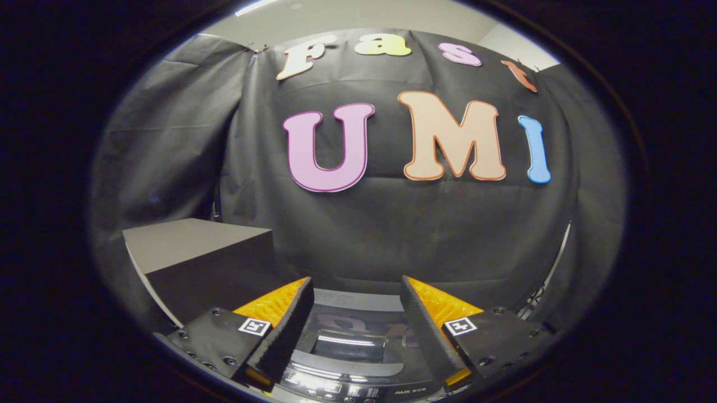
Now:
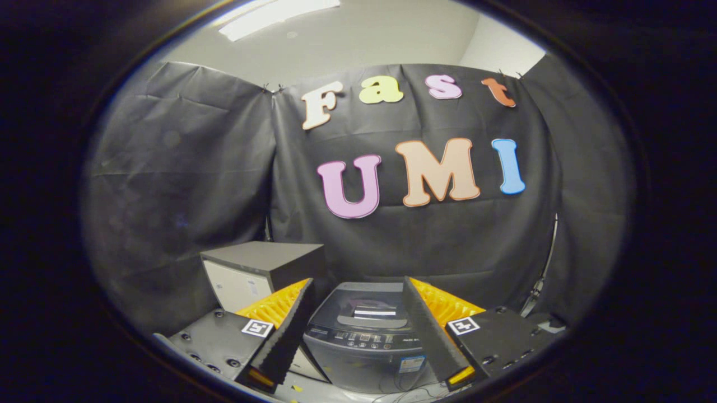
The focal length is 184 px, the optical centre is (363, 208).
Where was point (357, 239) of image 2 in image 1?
[330, 224]
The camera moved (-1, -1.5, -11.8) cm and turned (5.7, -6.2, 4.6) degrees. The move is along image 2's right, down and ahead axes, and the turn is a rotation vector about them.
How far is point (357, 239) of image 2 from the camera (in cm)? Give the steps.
Same point in image 1: (330, 224)
Lens distortion: small
With the camera's turn undone = (330, 224) rotated by (-5.7, 6.2, -4.6) degrees = (352, 244)
Shift in x = 352 − 357 = -5 px, too small to triangulate
Depth ≈ 53.5 cm
